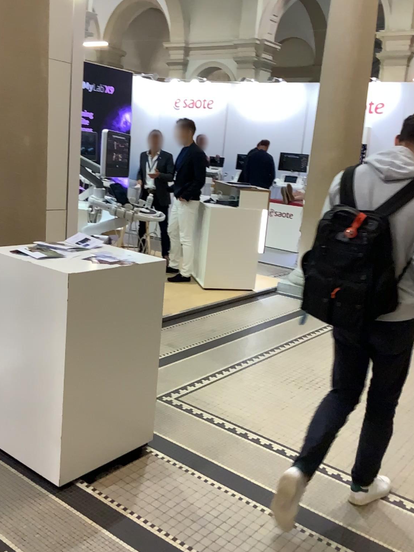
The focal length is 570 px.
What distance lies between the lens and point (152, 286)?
2.80 meters

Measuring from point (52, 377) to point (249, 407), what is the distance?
4.82 ft

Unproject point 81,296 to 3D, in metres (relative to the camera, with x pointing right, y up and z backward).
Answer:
(-0.53, -0.09, -2.44)

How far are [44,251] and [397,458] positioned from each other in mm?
2160

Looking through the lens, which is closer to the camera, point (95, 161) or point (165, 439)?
point (165, 439)

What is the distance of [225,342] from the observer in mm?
4648

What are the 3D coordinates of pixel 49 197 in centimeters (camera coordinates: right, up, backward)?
(-108, 54, -395)

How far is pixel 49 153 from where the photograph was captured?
12.7ft

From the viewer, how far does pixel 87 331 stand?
2.51 metres

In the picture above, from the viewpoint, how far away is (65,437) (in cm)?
253

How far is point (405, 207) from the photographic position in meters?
2.14

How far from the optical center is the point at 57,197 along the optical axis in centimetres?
400

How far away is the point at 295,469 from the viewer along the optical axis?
246 centimetres

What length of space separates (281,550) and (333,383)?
707 millimetres

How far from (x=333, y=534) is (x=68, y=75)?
3.23 metres

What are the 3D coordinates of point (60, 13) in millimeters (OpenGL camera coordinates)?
(-849, 1520, -3313)

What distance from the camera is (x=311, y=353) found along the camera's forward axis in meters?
4.54

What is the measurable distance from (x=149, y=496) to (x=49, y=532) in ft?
1.51

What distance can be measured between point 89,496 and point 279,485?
2.76 ft
